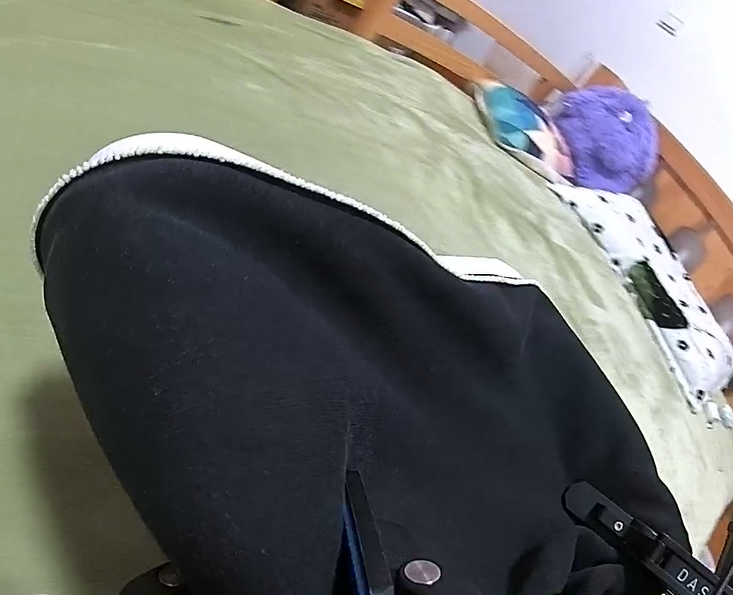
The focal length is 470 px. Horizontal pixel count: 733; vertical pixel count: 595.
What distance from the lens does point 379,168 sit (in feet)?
1.923

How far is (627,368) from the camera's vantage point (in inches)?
26.72

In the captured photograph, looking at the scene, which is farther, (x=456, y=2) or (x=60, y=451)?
(x=456, y=2)

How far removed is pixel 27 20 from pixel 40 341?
53.8 centimetres

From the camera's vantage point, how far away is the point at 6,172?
0.271 meters

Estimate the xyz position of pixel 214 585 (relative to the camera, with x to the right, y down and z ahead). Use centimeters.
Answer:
(-2.4, 4.7, 6.3)

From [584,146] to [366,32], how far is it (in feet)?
2.402

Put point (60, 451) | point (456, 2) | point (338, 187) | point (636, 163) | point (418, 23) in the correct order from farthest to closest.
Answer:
point (418, 23) → point (636, 163) → point (456, 2) → point (338, 187) → point (60, 451)

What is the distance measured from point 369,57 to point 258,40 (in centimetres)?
32.2

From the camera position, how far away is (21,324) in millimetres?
213

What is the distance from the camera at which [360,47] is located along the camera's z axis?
95.4 cm

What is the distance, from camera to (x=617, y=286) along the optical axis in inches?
37.67

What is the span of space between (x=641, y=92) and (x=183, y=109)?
154.9 centimetres

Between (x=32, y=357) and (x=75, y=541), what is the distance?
10.6cm

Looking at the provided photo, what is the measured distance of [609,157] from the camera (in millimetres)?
1244

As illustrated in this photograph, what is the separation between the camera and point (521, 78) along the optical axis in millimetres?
1452

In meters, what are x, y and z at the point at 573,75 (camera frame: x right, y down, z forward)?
(0.818, -0.865, 1.523)

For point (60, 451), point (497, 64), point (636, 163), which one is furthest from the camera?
point (497, 64)

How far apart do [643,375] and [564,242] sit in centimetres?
30.8

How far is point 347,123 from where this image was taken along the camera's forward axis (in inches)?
25.11

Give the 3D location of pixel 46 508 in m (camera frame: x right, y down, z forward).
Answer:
(-0.148, 0.096, 0.163)

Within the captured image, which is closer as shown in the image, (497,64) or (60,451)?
(60,451)

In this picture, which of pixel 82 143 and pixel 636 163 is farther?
pixel 636 163
